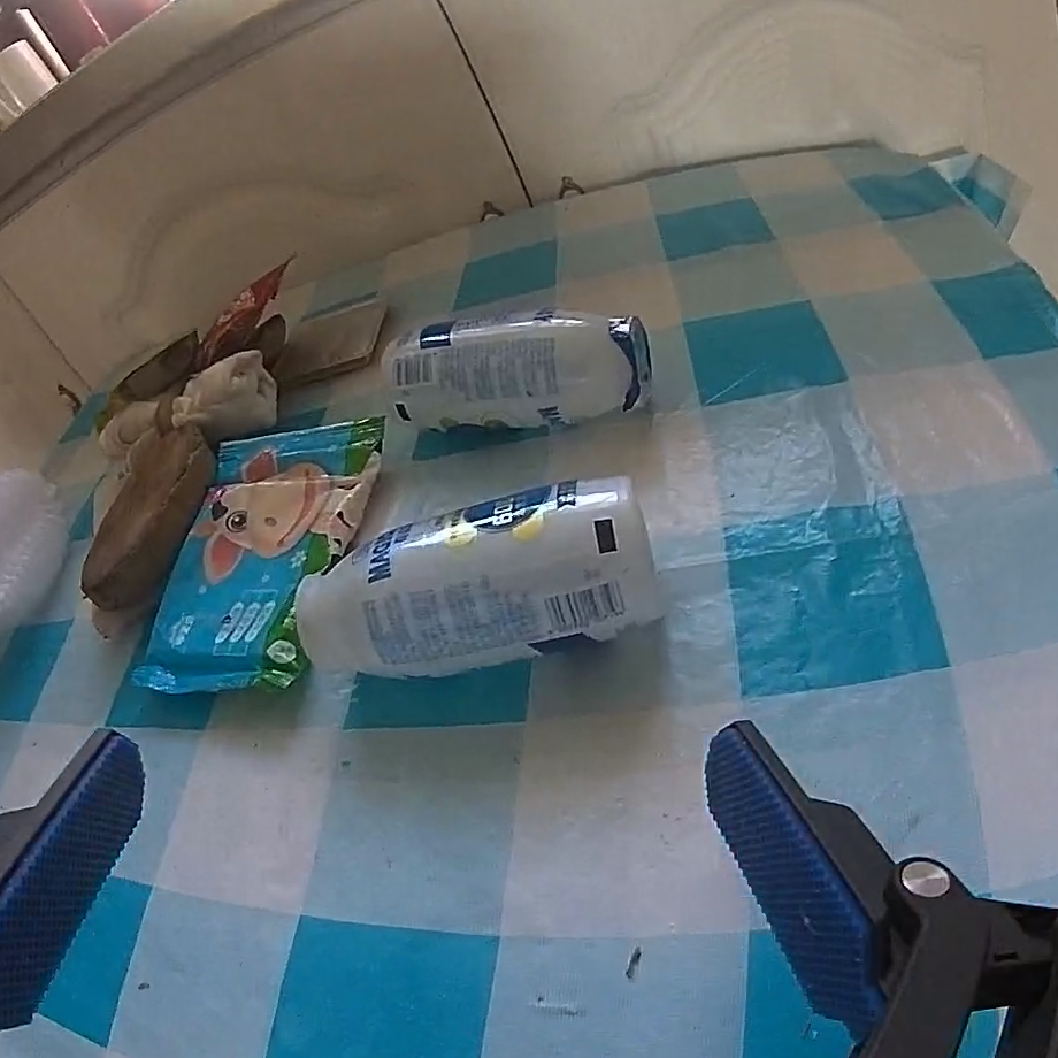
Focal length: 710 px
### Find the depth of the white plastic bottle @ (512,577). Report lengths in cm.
16.5 centimetres

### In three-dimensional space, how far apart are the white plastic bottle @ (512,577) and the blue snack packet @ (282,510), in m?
0.122 metres

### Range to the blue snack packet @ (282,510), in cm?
26.0 centimetres

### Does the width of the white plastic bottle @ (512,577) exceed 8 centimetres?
no

